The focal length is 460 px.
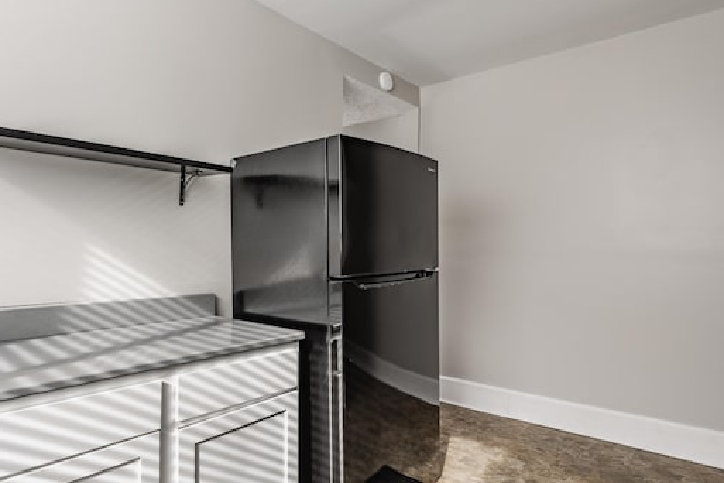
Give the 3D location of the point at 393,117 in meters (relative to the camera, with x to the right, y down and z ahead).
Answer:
(0.25, -1.01, 3.74)

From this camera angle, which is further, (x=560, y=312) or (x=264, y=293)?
(x=560, y=312)

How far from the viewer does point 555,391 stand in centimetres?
301

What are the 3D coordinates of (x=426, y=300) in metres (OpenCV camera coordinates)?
(0.31, 0.28, 2.19)

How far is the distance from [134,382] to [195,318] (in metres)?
0.77

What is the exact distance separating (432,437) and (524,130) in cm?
210

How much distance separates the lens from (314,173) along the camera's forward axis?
1.77 m

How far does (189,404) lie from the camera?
137cm

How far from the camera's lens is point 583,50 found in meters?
2.93

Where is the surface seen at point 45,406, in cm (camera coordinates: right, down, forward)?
(-75, 39, 106)

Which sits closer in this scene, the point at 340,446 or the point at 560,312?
the point at 340,446

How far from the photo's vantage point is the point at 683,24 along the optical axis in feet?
8.54

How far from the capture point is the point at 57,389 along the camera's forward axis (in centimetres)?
107

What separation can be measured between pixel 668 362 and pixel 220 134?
9.02 ft

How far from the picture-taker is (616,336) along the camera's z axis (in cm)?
281

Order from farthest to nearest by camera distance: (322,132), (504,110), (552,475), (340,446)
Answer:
(504,110) → (322,132) → (552,475) → (340,446)

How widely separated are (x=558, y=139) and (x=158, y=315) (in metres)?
2.60

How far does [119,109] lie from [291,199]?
2.51 ft

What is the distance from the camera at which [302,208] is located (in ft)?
5.94

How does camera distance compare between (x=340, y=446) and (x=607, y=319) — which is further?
(x=607, y=319)

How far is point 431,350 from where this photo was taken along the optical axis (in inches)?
87.7

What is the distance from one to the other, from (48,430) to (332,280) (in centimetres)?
95

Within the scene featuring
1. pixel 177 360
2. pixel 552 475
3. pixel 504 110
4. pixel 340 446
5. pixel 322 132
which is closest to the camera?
pixel 177 360
